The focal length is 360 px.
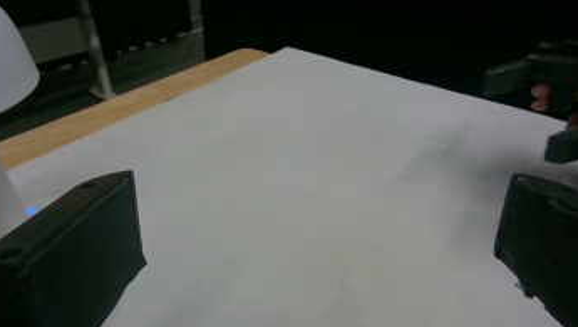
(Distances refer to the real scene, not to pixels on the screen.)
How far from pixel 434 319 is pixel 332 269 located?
0.076m

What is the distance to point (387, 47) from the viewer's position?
98.1cm

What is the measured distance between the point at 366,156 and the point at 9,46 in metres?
0.316

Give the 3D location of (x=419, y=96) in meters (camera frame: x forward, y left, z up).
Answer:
(0.515, -0.184, 0.094)

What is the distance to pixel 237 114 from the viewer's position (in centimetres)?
45.3

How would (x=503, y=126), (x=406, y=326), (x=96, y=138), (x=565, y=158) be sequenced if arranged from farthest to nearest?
(x=503, y=126), (x=96, y=138), (x=565, y=158), (x=406, y=326)

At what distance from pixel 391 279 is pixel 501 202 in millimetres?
153

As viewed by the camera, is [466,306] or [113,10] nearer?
[466,306]

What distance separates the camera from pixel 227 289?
0.826 ft

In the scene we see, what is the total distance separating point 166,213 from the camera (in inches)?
12.12

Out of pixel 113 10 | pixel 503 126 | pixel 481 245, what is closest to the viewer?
pixel 481 245

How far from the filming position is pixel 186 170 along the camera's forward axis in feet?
1.172

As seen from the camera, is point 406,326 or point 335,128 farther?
point 335,128

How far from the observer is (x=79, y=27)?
1493mm

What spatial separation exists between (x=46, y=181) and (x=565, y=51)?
19.10 inches

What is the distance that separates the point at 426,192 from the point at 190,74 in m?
0.412

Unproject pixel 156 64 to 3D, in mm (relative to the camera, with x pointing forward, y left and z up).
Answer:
(2067, 754, 563)

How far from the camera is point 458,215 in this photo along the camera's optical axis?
0.325 m

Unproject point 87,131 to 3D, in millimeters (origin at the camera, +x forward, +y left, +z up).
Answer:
(434, 243, 38)

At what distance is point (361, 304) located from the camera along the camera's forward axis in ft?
0.814

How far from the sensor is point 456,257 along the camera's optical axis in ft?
0.939

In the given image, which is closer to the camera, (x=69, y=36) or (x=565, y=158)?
(x=565, y=158)

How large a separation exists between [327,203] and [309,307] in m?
0.107
